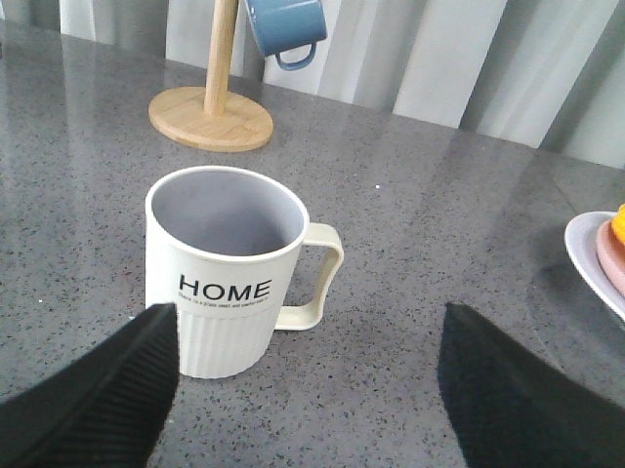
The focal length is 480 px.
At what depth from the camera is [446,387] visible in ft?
0.371

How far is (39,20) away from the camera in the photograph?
63.5cm

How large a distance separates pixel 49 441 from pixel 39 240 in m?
0.308

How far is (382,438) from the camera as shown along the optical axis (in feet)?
0.878

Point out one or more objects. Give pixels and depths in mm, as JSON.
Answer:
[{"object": "cup", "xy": [226, 283], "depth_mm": 222}, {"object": "white plate", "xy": [591, 253], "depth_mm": 416}]

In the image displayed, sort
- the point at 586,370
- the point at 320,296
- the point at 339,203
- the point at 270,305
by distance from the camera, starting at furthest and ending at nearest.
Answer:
the point at 339,203 > the point at 586,370 > the point at 320,296 > the point at 270,305

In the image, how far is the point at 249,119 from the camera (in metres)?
0.520

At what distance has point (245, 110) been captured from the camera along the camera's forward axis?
1.753ft

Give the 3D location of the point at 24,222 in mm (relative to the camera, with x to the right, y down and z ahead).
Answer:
(-204, -1, 338)

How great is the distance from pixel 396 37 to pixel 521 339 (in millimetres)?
428

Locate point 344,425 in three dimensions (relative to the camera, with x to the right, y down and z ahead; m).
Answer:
(0.016, 0.113, 0.269)

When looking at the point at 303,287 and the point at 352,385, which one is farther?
the point at 303,287

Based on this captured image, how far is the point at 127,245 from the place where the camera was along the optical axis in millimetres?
342

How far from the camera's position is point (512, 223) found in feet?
1.613

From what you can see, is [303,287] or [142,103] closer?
[303,287]

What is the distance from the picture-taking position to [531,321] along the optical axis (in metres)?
0.377

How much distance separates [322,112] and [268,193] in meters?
0.354

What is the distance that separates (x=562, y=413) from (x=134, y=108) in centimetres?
51.0
